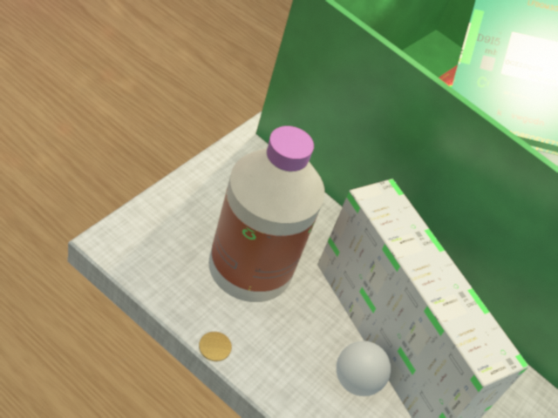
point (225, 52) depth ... 85.2 in.
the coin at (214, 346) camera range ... 23.3 in.
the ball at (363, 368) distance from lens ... 22.3 in.
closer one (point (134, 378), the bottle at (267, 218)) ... The bottle at (267, 218).
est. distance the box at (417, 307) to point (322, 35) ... 8.9 in.
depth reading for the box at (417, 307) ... 21.7 in.
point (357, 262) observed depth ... 23.8 in.
